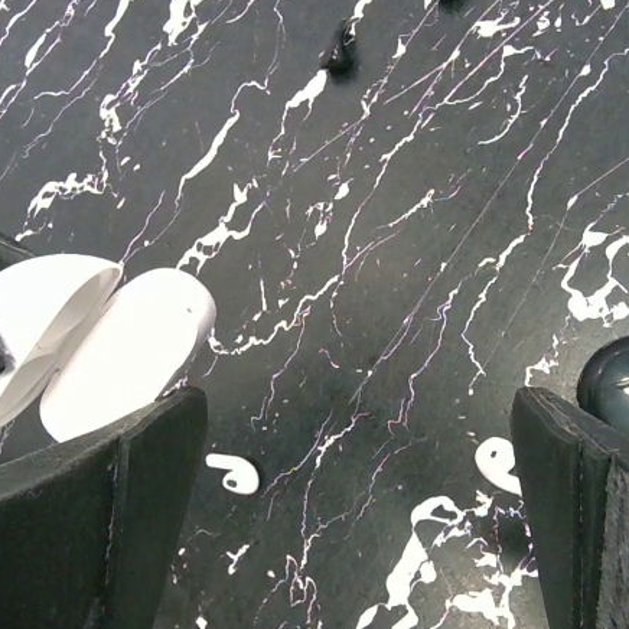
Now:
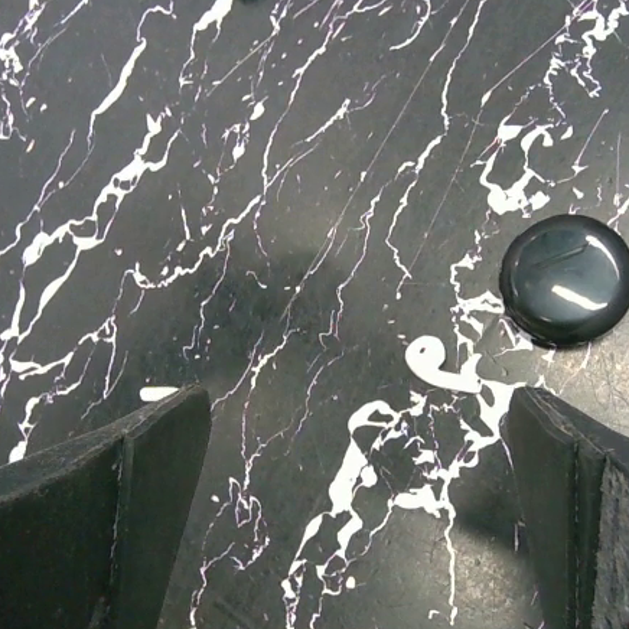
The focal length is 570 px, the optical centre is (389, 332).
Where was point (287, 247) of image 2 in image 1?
[362, 329]
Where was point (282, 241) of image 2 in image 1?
[357, 323]
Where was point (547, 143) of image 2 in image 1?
out of view
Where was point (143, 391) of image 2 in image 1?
[209, 457]
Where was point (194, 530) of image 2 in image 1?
[247, 602]
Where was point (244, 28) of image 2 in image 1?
[335, 109]
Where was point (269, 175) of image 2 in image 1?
[348, 256]
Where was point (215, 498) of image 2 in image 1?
[271, 573]
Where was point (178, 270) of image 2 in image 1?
[252, 340]
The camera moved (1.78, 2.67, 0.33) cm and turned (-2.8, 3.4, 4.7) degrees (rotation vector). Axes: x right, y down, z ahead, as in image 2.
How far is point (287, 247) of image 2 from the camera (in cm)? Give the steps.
Same point in image 1: (362, 329)
Lens distortion: small
Without the rotation = (362, 329) rotated by (2.8, -3.4, -4.7) degrees = (327, 305)
Shift in y = 305 - 247 = 58 px
Pixels from centre = 305 - 332 = -27 px
Depth = (focal length * move down - pixels from centre * move ahead) / shift = (570 * 2.67 - (-27) * 0.33) / 58 = (1521.9 - (-8.91)) / 58 = 1530.81 / 58 = 26.4 cm
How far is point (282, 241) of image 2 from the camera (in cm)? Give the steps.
Same point in image 1: (357, 323)
Lens distortion: small
Without the rotation = (357, 323) rotated by (2.8, -3.4, -4.7) degrees = (321, 299)
Shift in y = 299 - 241 = 58 px
Pixels from centre = 299 - 332 = -33 px
Depth = (focal length * move down - pixels from centre * move ahead) / shift = (570 * 2.67 - (-33) * 0.33) / 58 = (1521.9 - (-10.89)) / 58 = 1532.79 / 58 = 26.4 cm
